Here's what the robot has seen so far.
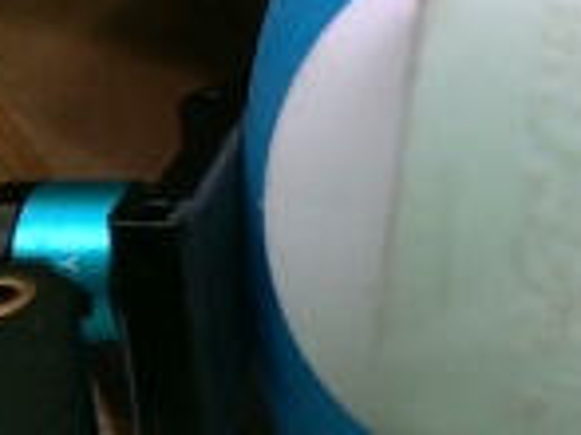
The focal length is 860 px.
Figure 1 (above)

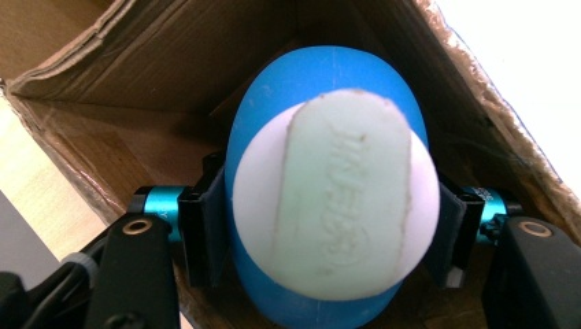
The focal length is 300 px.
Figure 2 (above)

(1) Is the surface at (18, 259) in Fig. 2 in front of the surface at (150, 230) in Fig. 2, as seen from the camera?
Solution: No.
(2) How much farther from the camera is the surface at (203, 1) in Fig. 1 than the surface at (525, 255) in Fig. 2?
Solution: 178 mm.
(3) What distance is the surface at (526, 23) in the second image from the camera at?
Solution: 218 mm.
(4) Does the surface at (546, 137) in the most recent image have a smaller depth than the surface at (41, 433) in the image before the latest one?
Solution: No.
